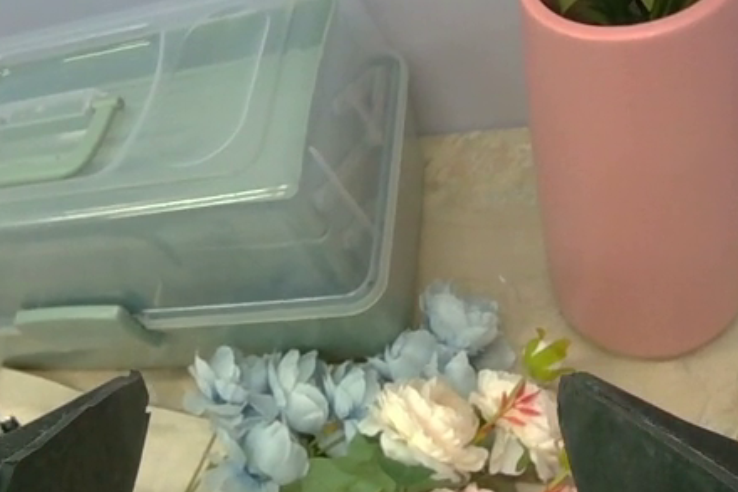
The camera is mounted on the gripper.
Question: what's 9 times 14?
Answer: 126

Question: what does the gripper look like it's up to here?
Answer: It seems to be reaching toward the artificial-looking flowers, possibly to pick them up.

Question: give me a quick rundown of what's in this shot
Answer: An open gripper faces blue and pale pink flowers on a beige surface, with a translucent green storage box on the left and a tall pink vase on the right.

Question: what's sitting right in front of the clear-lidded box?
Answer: a bunch of flowers

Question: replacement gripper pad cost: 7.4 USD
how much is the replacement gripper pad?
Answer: 7.4 USD

Question: Estimate the distance from the camera to the vase near (641, 135).
Answer: 0.310 m.

